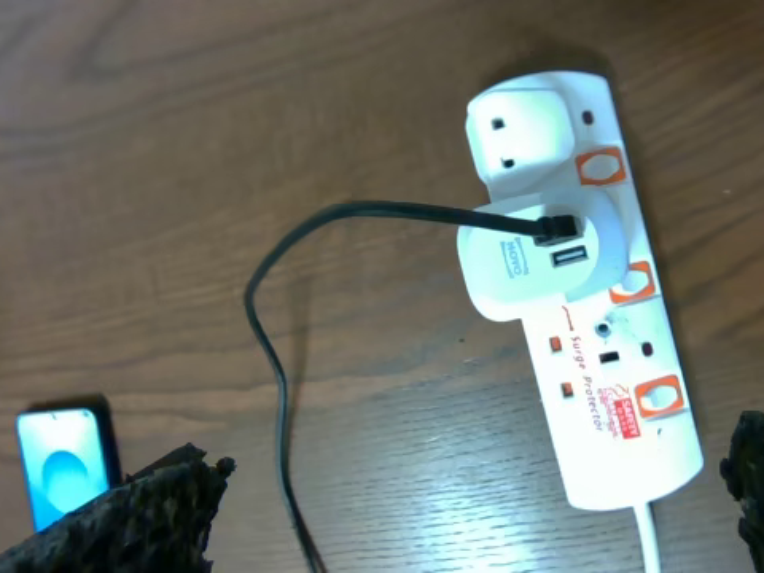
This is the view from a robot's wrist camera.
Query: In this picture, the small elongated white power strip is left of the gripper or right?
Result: right
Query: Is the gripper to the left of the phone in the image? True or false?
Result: false
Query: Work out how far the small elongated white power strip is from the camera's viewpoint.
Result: about 207 mm
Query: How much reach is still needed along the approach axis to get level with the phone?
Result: about 198 mm
